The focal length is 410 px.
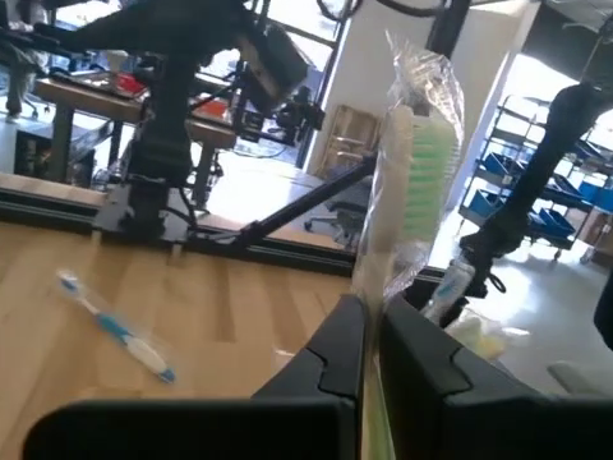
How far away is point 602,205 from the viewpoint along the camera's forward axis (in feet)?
14.902

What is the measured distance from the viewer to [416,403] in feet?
0.224

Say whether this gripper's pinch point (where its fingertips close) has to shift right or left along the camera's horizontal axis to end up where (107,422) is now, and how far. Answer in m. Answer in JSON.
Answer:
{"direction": "left", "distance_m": 0.034}

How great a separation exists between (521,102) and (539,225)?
1.385m

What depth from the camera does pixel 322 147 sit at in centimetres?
489.8

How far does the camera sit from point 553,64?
14.660 feet

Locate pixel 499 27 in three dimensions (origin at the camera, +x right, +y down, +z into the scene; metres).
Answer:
(1.909, -1.998, 3.941)

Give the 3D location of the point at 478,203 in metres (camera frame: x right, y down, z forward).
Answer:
(1.862, -0.284, 4.355)

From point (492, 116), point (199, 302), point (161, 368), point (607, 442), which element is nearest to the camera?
point (607, 442)

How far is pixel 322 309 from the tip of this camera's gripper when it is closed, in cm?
48.3

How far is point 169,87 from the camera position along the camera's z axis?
1.789 feet

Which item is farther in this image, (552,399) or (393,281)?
(393,281)

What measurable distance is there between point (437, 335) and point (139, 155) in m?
0.560

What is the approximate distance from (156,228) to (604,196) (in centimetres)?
536.7

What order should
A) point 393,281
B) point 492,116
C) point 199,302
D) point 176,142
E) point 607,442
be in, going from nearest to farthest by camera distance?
point 607,442, point 393,281, point 199,302, point 176,142, point 492,116

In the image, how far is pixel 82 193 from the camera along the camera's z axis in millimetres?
731

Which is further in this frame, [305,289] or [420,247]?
[305,289]

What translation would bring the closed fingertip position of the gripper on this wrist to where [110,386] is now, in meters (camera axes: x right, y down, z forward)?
(-0.183, 0.113, 0.251)

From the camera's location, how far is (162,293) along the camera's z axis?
0.513 meters

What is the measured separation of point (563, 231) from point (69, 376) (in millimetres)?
5241

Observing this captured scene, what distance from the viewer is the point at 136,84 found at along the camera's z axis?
1.884 meters

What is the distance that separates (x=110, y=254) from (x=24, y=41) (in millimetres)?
3642

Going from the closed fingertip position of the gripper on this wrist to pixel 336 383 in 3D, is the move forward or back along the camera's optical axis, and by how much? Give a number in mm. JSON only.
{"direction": "back", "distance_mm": 48}

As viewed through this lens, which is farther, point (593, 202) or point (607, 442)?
point (593, 202)

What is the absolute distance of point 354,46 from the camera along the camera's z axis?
175.53 inches

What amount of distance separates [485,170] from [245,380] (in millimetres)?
4463

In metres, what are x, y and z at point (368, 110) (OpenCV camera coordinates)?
(0.711, -1.359, 4.678)
